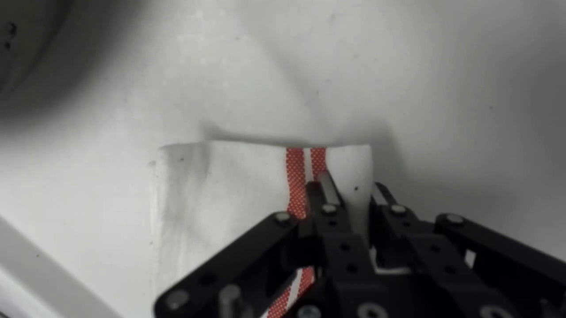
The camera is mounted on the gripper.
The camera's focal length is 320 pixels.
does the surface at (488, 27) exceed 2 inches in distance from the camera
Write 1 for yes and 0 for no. 1
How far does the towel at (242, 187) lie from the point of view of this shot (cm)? 18.2 centimeters.
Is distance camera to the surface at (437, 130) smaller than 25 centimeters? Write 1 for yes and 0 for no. 1
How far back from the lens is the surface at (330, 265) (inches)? 3.5 inches.
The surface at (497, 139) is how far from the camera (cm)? 16.6 centimeters.
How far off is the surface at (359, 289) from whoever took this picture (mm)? 78 millimeters.
